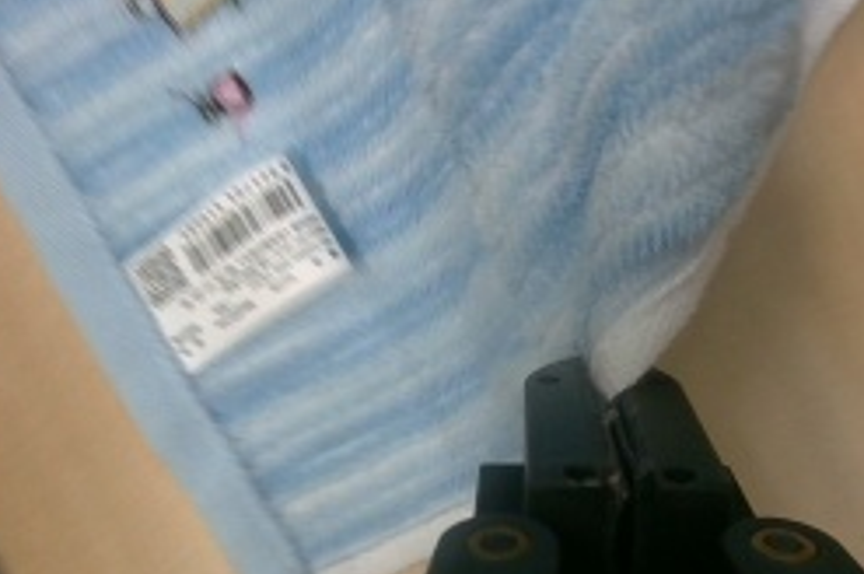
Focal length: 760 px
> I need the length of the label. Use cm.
4.1 centimetres
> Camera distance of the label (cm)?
15.8 centimetres
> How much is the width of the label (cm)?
2.7 centimetres
